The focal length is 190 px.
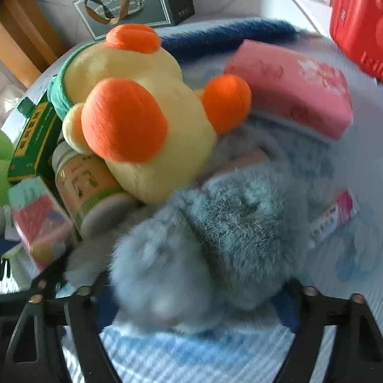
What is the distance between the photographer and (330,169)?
5.50 inches

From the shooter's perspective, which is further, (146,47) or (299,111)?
(299,111)

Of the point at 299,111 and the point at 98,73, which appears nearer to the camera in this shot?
the point at 98,73

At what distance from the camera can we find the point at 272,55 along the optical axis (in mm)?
131

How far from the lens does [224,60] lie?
212 mm

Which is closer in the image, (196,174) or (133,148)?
(133,148)

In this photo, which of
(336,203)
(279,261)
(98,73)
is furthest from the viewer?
(336,203)

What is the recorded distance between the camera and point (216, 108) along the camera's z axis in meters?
0.114

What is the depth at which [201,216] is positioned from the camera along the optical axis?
0.079m

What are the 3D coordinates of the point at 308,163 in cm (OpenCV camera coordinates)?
(10.7, -2.7, 14.6)

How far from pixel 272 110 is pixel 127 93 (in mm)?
125

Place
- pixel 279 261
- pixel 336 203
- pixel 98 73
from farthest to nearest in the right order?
pixel 336 203 > pixel 98 73 > pixel 279 261

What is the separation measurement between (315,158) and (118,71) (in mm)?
178

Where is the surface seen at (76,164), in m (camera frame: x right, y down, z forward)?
(-0.088, -0.022, 0.122)

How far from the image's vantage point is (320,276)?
113 mm

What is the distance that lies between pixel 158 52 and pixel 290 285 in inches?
6.93

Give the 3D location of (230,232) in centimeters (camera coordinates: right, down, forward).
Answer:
(1.6, 1.7, 7.5)

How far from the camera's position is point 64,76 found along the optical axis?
9.1cm

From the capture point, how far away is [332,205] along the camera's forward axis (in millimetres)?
128

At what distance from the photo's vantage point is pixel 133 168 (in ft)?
0.331

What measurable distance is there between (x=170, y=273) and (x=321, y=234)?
0.420 ft

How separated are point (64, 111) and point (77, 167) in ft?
0.148

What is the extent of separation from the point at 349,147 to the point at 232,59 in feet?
0.495
